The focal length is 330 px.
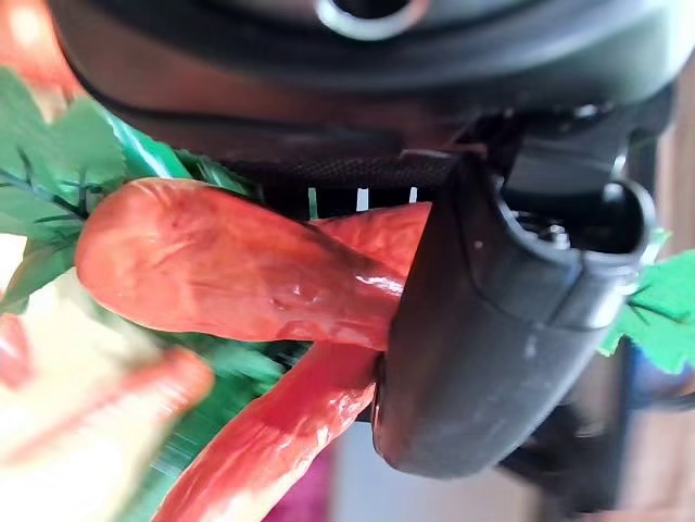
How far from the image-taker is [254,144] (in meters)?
0.06

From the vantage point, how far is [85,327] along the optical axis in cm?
20.6

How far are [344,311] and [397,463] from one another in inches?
1.92

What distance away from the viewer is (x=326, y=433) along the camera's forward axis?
0.11 m

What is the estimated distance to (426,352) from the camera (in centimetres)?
7.2

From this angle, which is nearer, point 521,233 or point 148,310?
point 521,233

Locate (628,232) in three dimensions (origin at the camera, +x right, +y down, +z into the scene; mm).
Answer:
(44, -7, 55)

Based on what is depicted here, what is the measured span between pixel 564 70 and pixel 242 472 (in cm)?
11.7

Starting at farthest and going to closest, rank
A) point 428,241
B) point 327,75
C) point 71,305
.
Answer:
1. point 71,305
2. point 428,241
3. point 327,75

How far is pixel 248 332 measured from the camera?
0.08 meters

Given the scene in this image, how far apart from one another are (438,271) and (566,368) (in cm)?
3.0

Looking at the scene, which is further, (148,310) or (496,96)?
(148,310)

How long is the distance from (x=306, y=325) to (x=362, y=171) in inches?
1.56

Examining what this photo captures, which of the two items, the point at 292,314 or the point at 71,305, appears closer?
the point at 292,314

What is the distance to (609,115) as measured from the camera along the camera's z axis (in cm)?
4.9

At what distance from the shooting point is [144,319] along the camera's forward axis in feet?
0.26

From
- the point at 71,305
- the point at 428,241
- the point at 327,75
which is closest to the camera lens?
the point at 327,75

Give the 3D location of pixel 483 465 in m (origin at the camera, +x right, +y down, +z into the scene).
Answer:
(0.032, 0.052, 0.090)

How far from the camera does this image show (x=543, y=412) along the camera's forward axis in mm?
71

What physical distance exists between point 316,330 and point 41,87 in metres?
0.15

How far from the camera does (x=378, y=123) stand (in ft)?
0.17

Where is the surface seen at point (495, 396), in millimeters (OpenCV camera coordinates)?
(27, 25, 67)

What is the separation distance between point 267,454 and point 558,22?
11.6 cm
